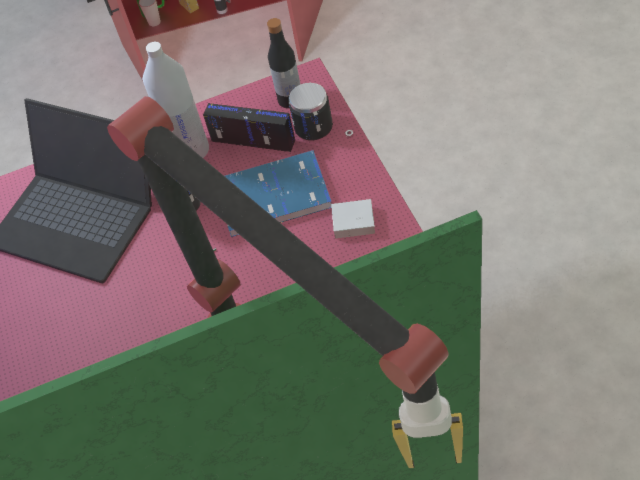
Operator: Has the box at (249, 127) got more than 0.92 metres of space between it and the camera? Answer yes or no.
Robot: Yes.
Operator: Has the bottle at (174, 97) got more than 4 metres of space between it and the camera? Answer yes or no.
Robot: No.
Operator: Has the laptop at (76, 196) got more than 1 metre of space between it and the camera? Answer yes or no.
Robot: Yes.
